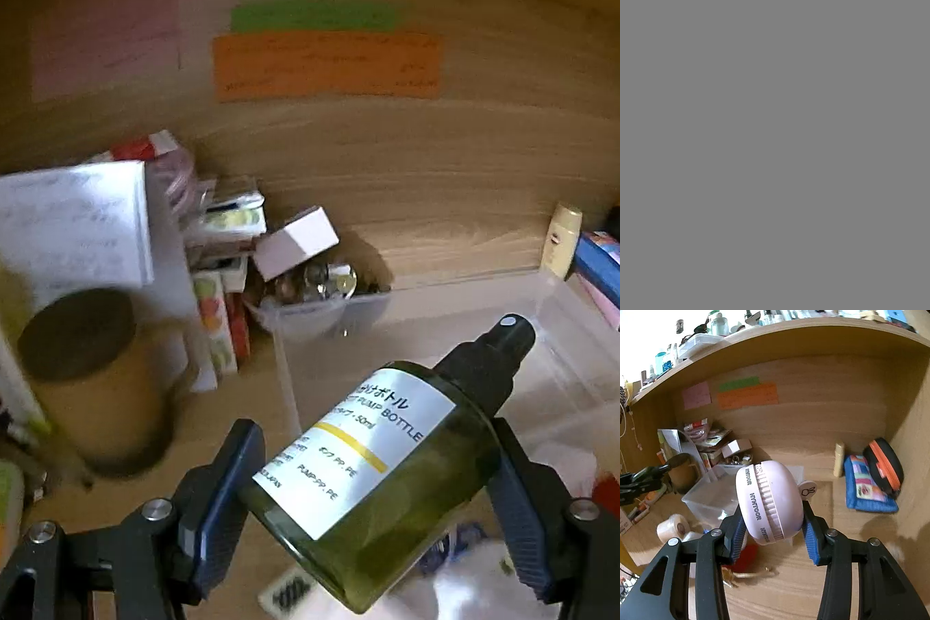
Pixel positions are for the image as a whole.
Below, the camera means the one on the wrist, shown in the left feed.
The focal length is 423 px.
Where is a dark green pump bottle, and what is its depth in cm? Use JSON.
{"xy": [379, 479], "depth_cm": 8.6}
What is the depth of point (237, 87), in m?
0.291
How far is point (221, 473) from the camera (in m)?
0.088
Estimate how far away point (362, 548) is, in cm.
7.8
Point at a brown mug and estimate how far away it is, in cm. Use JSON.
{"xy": [98, 382], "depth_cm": 20.4}
